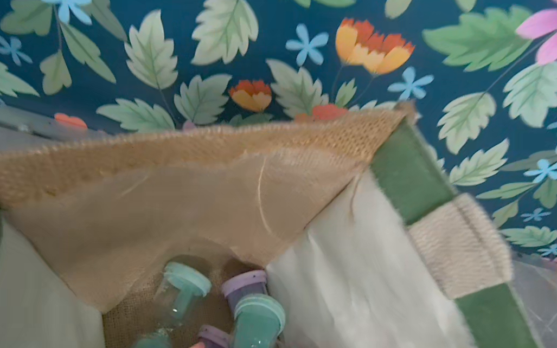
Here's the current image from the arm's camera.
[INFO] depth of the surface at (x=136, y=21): 31.3 cm
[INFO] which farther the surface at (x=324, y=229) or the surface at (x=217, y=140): The surface at (x=324, y=229)
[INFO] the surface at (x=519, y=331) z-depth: 13.9 cm
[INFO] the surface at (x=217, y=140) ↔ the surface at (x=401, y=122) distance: 8.7 cm
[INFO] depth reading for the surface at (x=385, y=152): 18.1 cm
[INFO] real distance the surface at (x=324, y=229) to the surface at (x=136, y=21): 21.6 cm
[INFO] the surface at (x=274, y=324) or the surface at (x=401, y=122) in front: The surface at (x=401, y=122)
